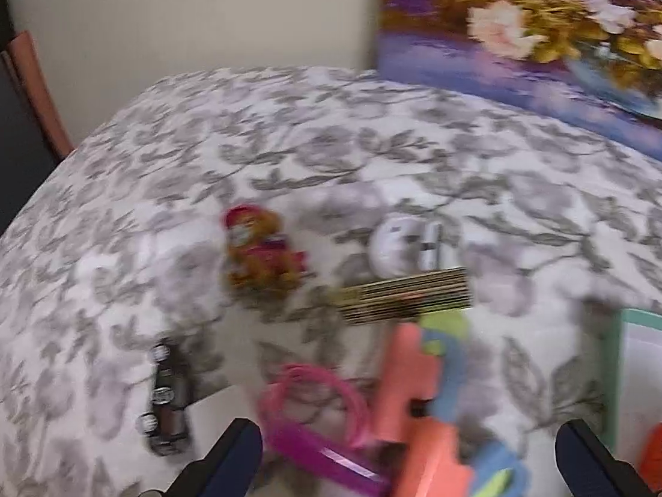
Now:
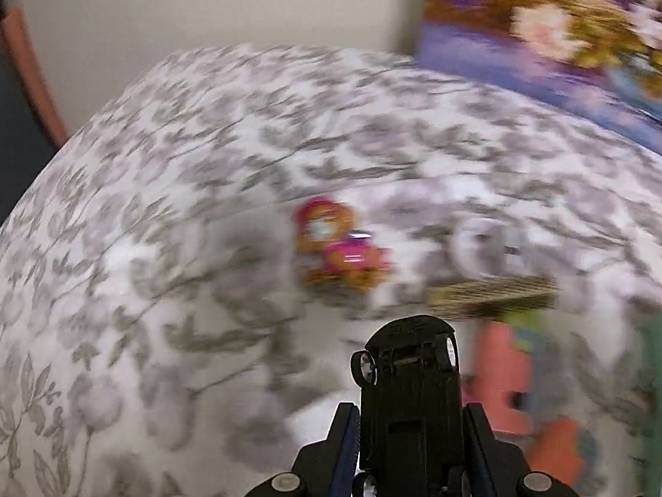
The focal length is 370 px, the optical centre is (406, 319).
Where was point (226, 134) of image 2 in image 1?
[190, 153]
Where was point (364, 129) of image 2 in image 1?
[312, 141]
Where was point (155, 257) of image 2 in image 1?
[114, 265]
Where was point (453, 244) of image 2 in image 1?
[373, 245]
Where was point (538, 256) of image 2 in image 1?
[472, 255]
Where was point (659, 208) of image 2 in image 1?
[629, 202]
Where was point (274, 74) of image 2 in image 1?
[244, 94]
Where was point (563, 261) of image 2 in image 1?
[501, 259]
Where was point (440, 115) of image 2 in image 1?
[390, 122]
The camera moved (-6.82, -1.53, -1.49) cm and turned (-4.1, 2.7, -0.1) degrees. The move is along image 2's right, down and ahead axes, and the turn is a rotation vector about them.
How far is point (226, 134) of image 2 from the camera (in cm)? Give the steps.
In image 1: (190, 153)
Lens distortion: too large to triangulate
Estimated depth ≈ 32.8 cm
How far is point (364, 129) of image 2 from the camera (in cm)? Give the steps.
In image 1: (312, 141)
Lens distortion: too large to triangulate
Estimated depth ≈ 33.3 cm
